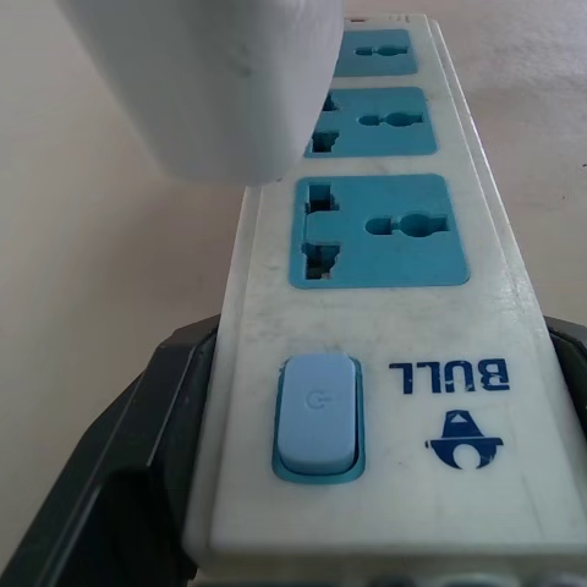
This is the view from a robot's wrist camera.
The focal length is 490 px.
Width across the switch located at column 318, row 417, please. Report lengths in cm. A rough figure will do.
Maybe 1 cm.
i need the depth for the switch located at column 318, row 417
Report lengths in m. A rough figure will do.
Roughly 0.07 m from the viewpoint.
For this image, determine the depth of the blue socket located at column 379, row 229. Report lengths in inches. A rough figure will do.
Estimated at 4 in.
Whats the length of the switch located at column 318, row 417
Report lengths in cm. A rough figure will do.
Roughly 2 cm.
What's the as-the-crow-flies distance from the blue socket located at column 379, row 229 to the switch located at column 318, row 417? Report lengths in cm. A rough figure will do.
Somewhere around 5 cm.
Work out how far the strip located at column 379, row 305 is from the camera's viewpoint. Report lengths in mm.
It's roughly 83 mm from the lens.
